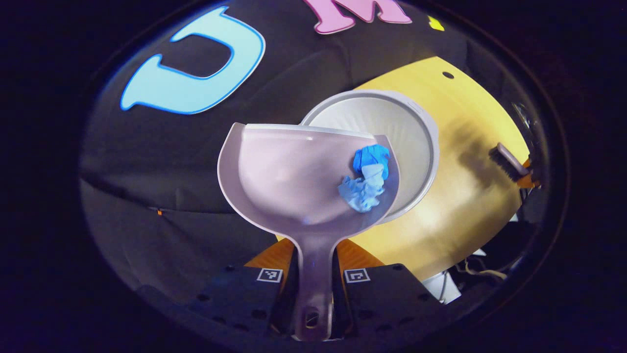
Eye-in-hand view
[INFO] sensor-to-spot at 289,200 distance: 0.164 m
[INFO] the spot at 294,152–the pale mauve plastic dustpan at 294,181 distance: 0.038 m
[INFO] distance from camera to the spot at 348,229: 0.135 m
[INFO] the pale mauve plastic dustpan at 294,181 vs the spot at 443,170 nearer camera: the pale mauve plastic dustpan at 294,181
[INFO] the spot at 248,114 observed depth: 0.358 m
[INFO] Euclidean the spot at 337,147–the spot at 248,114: 0.307 m
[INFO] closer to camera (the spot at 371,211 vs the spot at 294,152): the spot at 371,211
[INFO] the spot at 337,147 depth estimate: 0.180 m
